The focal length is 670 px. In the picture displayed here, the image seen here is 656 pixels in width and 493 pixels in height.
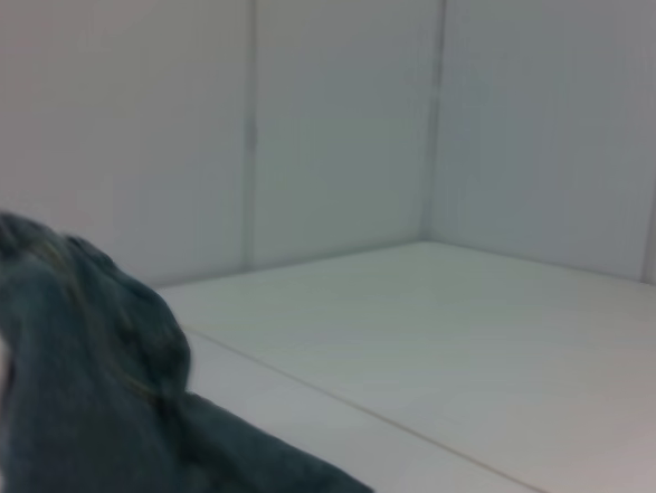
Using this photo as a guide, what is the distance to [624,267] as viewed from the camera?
94.6 cm

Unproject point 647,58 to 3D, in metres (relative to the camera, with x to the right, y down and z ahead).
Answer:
(0.415, -0.244, 0.883)

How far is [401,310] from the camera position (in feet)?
2.61

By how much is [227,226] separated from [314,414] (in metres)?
0.39

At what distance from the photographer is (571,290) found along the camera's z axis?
0.91m

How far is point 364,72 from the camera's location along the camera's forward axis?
37.07 inches

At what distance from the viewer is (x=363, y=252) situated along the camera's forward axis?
1056mm

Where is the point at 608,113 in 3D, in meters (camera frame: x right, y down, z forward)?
(0.382, -0.181, 0.926)

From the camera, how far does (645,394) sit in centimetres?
56.7

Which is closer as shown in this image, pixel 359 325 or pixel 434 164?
pixel 359 325

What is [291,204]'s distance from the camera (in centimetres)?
91.3

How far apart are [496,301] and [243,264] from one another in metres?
0.33

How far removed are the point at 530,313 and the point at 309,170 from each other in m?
0.34

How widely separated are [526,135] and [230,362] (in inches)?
24.12

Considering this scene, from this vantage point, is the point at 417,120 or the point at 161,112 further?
the point at 417,120

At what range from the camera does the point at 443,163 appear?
1.11m

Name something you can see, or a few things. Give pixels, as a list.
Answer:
- denim (82, 399)
